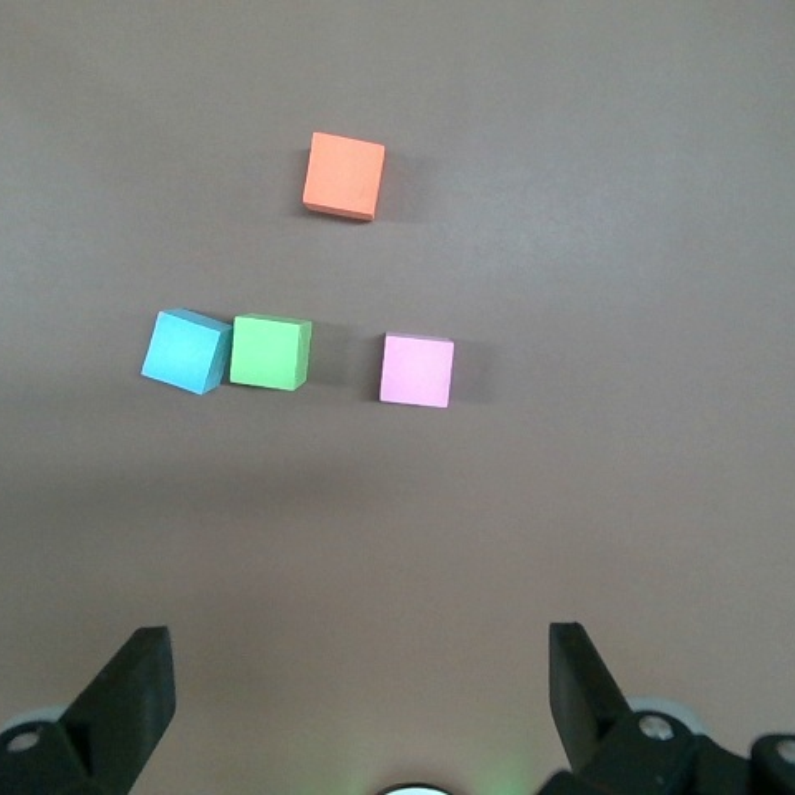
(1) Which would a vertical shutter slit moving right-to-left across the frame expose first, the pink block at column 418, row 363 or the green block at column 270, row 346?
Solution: the pink block
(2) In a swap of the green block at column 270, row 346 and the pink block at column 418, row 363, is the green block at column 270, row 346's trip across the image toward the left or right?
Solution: right
